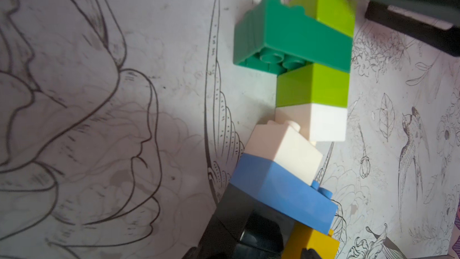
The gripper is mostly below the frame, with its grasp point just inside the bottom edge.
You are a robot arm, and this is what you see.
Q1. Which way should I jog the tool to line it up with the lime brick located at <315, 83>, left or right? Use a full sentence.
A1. To line up with the lime brick located at <315, 83>, the gripper must shift right.

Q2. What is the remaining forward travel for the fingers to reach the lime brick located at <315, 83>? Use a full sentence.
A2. Counting only the direction the gripper points, the lime brick located at <315, 83> is ahead of the jaw tips by 4.3 centimeters.

